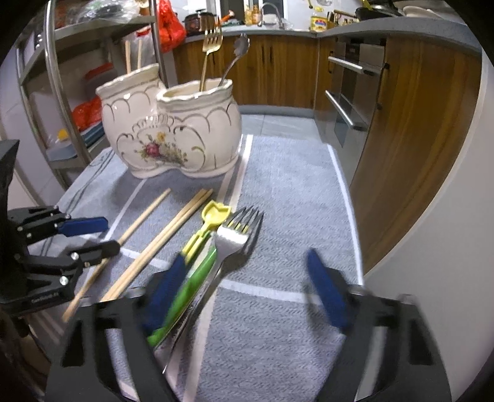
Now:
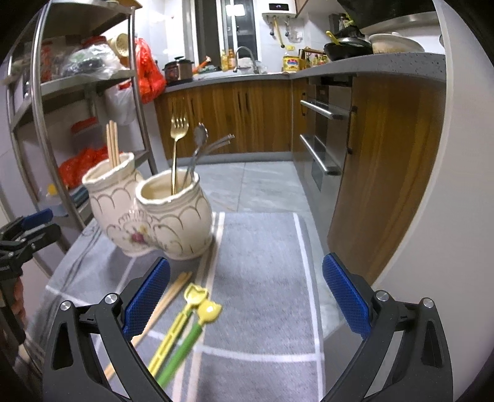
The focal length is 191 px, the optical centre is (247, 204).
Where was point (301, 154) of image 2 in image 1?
[323, 113]
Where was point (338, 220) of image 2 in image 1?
[360, 176]
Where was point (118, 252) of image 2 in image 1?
[127, 176]
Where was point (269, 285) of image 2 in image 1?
[305, 209]
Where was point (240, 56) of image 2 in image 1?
[265, 12]
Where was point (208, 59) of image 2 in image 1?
[231, 13]
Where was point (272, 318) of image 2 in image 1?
[310, 246]
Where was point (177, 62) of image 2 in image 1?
[199, 14]
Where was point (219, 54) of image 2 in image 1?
[243, 9]
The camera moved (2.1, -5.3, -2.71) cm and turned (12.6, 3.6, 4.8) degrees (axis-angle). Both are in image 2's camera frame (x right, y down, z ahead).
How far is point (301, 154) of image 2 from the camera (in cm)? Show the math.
In image 1: (323, 113)
Lens distortion: too large to triangulate
Depth: about 123.8 cm
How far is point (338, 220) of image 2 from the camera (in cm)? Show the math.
In image 1: (360, 176)
Lens distortion: too large to triangulate
Depth: about 63.9 cm
